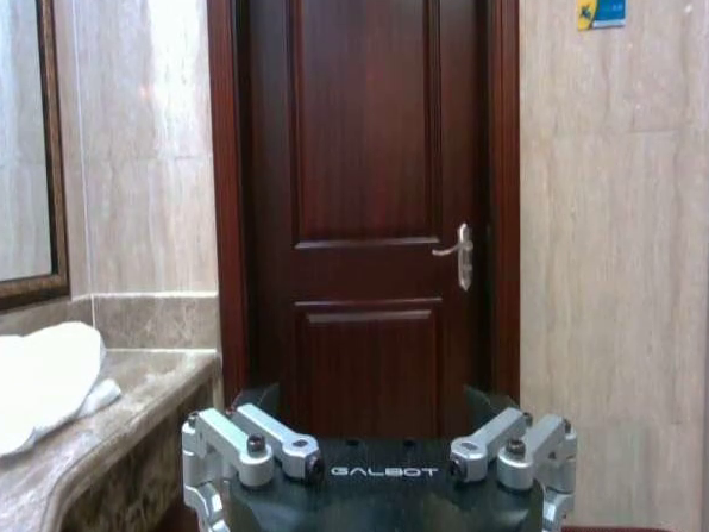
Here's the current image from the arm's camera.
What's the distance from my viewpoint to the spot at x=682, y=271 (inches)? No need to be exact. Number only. 40
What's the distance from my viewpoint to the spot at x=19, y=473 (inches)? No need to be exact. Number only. 21
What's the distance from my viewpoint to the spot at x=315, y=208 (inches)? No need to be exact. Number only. 45
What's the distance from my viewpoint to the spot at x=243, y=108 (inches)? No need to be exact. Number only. 41
